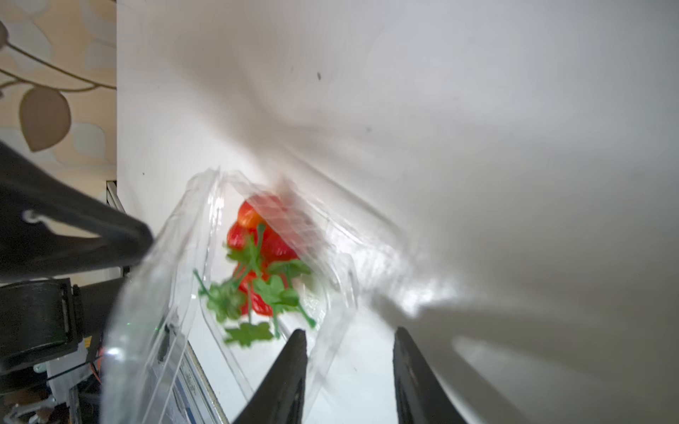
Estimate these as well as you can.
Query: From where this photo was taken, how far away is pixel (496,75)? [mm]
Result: 73 millimetres or so.
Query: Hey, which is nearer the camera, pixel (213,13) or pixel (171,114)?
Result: I'd say pixel (213,13).
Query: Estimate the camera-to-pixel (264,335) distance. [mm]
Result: Depth: 164 millimetres.
